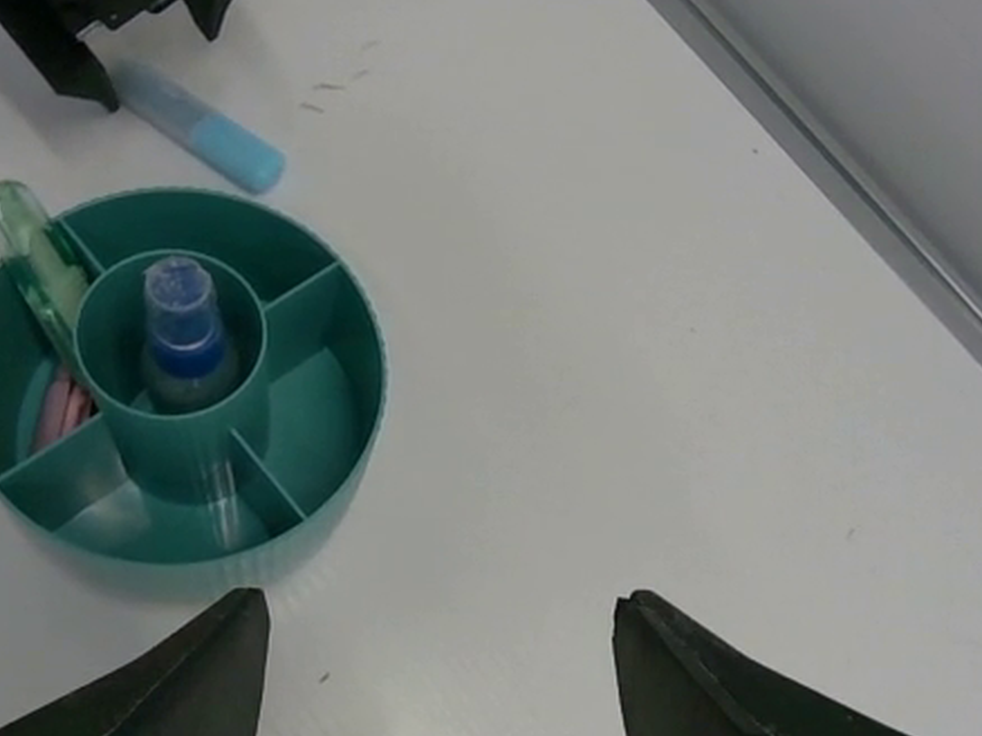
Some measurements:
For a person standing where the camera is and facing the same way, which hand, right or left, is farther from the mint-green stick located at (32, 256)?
right

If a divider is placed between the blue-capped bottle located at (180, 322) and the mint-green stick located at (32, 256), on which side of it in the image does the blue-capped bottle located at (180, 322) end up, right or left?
right

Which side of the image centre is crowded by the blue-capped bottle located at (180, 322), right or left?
left

